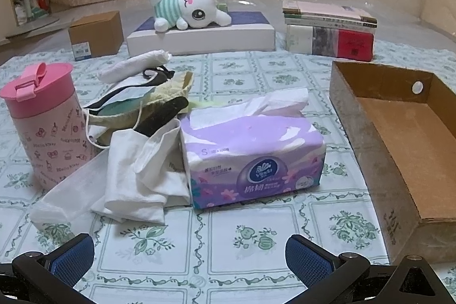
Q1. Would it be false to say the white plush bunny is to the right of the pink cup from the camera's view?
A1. No.

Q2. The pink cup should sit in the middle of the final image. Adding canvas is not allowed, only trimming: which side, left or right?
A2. Right.

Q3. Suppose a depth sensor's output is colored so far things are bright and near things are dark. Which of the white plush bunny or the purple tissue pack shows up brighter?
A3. The white plush bunny.

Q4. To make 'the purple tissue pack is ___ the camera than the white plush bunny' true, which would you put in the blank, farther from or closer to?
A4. Closer to.

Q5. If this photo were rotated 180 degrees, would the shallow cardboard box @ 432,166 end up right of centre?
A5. No.

